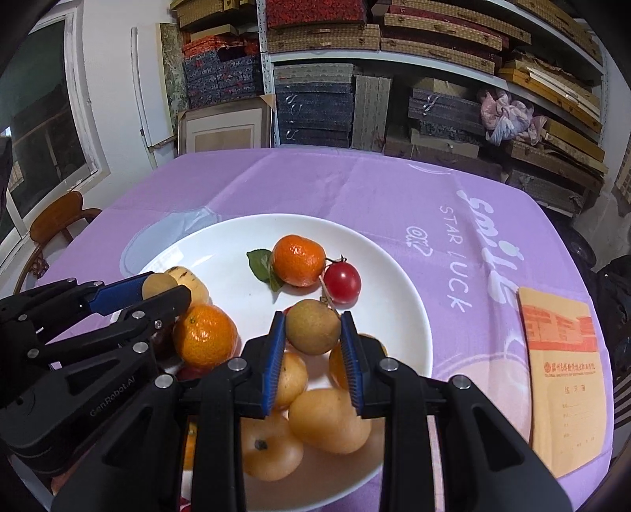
The orange fruit at pixel (299, 260) — how wide is it in reality?
A) 2.1 cm B) 4.4 cm C) 9.0 cm
B) 4.4 cm
